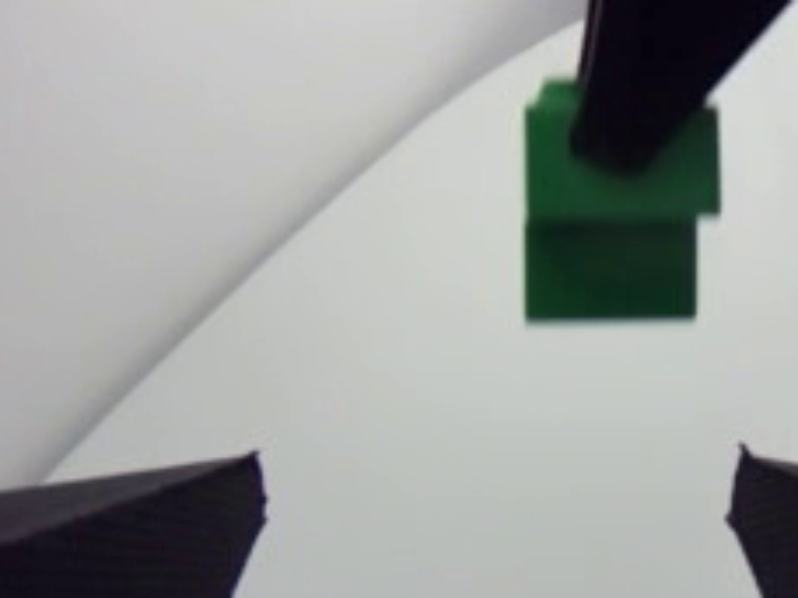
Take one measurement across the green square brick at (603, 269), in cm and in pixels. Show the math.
True span ≈ 2.8 cm
Edges: (525, 271), (693, 268)
Apparent span = √((693 − 525)² + (271 − 268)²) = 168 px
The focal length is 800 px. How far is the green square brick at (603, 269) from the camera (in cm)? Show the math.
Distance from the camera = focal length × true span ÷ apparent span = 800 × 2.8 ÷ 168 = 13.3 cm
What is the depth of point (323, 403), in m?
0.508
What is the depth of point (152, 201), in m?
0.660
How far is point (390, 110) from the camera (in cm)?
83.8
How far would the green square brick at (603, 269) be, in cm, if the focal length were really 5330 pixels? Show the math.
Distance from the camera = focal length × true span ÷ apparent span = 5330 × 2.8 ÷ 168 = 88.8 cm
